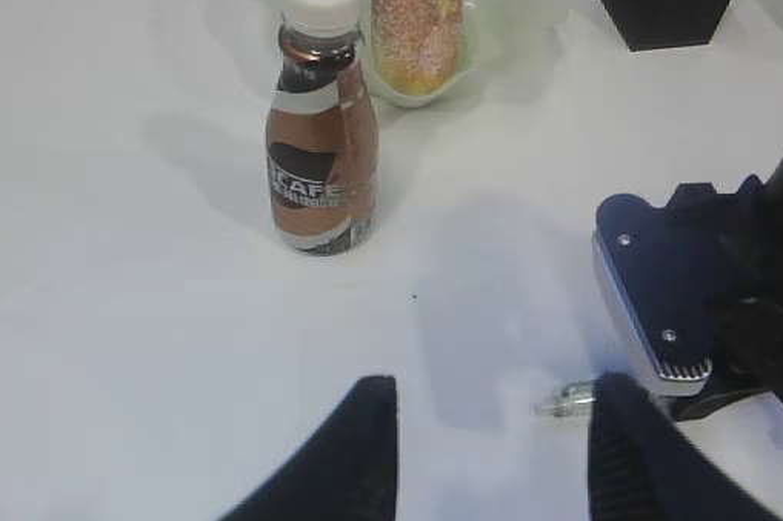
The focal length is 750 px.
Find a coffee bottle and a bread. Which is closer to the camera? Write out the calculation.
Coffee bottle: at (320, 148), depth ~ 36.5 cm
Bread: at (413, 25), depth ~ 48.3 cm
Depths: 36.5 < 48.3
Closer to the camera: coffee bottle
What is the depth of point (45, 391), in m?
0.366
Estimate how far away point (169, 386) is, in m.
0.375
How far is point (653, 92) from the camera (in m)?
0.565
